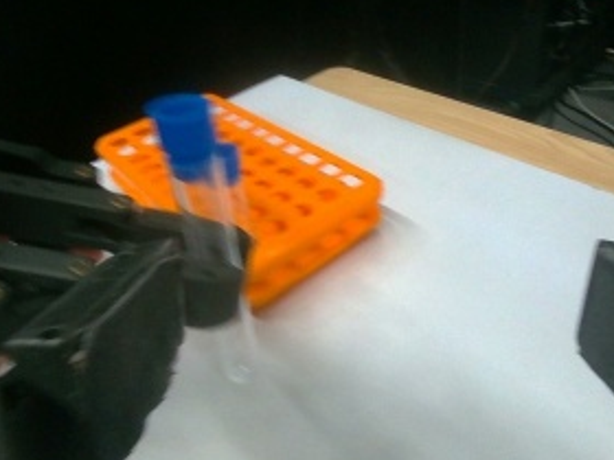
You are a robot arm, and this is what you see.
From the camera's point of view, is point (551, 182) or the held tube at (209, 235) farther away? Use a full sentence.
Comparing the held tube at (209, 235) with point (551, 182), the object at greater depth is point (551, 182).

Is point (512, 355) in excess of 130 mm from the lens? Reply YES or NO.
YES

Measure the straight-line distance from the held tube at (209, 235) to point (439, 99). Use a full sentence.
In the real scene, the held tube at (209, 235) and point (439, 99) are separated by 468 mm, point to point.

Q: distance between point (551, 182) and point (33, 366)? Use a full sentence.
Measured in 3D, the distance from point (551, 182) to point (33, 366) is 392 mm.

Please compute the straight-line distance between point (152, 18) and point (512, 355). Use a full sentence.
The vector from point (152, 18) to point (512, 355) has a length of 1041 mm.

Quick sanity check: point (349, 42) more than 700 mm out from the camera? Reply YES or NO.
YES

